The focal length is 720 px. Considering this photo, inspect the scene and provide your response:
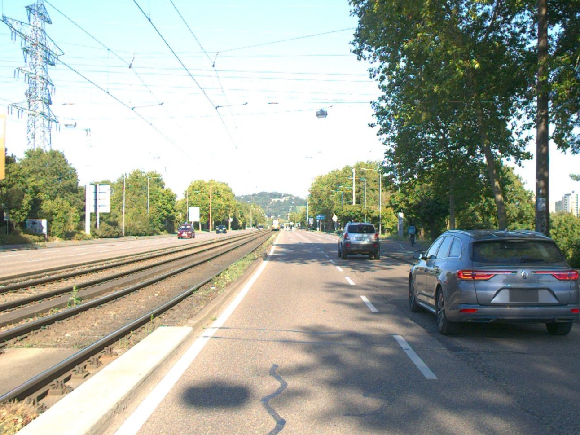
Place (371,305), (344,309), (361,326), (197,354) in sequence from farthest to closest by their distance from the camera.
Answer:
(371,305), (344,309), (361,326), (197,354)

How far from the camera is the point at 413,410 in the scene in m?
6.16

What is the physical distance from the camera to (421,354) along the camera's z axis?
8.70m

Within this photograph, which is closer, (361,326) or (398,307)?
(361,326)

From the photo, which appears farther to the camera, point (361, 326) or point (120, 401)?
point (361, 326)

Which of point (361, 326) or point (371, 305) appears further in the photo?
point (371, 305)

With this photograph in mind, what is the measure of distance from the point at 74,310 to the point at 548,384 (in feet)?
33.0

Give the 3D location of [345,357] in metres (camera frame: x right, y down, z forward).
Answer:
(0.67, 1.59, 8.62)

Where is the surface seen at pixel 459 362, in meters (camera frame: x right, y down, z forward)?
(1.94, 1.59, 8.20)

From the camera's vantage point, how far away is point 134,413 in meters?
5.96

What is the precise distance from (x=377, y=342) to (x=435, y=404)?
10.9ft

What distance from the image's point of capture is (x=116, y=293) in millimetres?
18087

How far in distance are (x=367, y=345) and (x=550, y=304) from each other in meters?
2.32

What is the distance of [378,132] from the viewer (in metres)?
40.3

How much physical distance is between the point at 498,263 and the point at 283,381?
333cm

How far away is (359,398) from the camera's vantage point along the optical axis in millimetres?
6471

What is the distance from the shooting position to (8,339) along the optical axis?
9941 mm

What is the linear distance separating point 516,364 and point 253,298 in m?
8.23

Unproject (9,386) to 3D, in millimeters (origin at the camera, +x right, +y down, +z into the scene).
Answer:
(-2961, 1701, 7805)

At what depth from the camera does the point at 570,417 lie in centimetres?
586

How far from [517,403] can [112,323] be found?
8.28 m

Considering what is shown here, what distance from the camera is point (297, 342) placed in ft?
31.6

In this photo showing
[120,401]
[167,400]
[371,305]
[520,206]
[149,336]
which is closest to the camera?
[120,401]
